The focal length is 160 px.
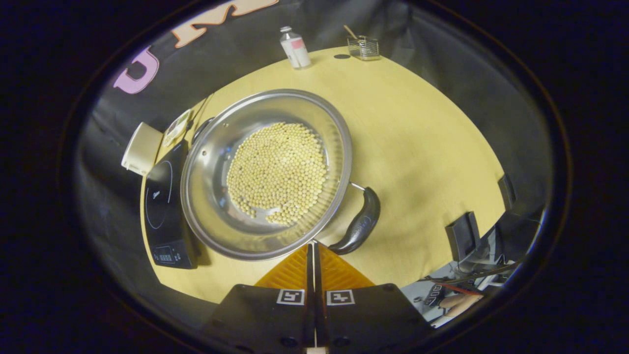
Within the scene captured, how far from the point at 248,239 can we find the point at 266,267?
2.86 inches

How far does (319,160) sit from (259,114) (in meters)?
0.156

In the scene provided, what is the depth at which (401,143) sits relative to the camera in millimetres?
228

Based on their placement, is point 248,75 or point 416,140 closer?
point 416,140

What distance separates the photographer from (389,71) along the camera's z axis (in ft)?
0.977

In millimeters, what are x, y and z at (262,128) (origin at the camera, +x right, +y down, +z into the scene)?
(-102, -117, 281)

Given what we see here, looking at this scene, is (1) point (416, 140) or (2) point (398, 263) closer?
(2) point (398, 263)

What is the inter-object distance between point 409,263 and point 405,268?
11mm

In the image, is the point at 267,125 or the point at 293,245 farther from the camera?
the point at 267,125

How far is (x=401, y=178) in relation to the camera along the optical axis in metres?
0.211

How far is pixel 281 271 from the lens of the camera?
0.302ft

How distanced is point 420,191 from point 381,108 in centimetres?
19.2

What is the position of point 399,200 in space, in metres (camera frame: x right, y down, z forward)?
(0.123, 0.032, 0.203)

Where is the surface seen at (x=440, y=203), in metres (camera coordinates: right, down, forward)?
(0.196, 0.040, 0.184)

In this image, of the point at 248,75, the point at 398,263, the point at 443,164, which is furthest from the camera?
the point at 248,75

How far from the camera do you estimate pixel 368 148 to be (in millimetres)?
238

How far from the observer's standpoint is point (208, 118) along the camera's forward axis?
382mm

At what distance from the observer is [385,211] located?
202 millimetres

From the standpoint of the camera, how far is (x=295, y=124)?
0.262 m

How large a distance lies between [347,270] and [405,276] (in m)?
0.158

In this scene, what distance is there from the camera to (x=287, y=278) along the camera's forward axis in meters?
0.083

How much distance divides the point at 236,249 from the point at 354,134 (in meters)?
0.268

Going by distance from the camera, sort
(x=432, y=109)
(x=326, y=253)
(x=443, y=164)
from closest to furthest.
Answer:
(x=326, y=253)
(x=443, y=164)
(x=432, y=109)
